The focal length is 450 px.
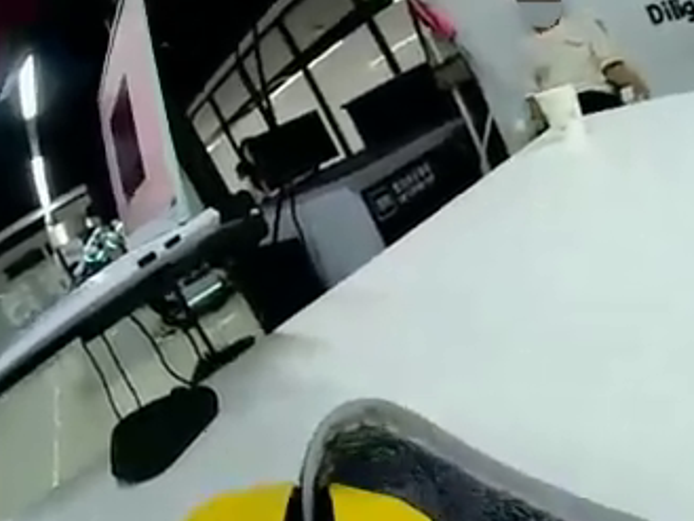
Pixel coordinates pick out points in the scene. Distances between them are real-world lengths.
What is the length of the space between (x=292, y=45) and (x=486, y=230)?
4323 millimetres

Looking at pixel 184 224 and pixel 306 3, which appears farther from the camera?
pixel 306 3

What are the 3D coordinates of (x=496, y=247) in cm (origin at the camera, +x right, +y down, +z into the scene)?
(13.1, -1.2, 37.6)

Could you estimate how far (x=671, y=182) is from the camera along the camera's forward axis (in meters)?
0.31

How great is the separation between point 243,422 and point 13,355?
170 mm

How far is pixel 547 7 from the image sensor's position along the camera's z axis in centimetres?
167.8

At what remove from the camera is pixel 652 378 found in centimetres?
15.3

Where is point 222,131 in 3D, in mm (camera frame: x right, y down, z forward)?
(-1575, -1682, 5444)

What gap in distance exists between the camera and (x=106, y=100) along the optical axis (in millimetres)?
487

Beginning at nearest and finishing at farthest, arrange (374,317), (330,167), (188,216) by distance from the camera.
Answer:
(188,216) → (374,317) → (330,167)

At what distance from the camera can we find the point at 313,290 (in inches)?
99.25

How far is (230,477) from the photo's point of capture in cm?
22.5

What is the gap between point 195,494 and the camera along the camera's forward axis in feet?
0.72

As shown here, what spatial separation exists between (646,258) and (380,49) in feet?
12.35

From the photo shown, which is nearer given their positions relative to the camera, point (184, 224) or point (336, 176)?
point (184, 224)

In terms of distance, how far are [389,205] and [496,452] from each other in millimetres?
1972

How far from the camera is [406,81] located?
3.18m

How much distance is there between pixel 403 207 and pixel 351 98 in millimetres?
2280

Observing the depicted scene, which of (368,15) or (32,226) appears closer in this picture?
(368,15)

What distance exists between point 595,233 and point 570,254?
34mm

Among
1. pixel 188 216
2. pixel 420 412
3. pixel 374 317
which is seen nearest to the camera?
pixel 420 412

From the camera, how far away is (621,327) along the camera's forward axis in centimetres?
19.5

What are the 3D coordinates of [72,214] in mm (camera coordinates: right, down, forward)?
(-3850, -708, 5438)
